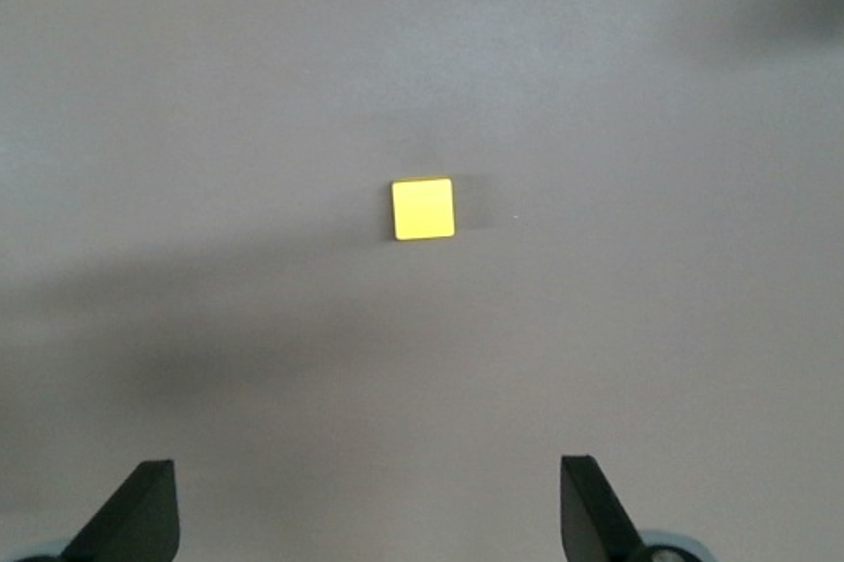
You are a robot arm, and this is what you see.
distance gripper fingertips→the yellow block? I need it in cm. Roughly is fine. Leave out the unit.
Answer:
42
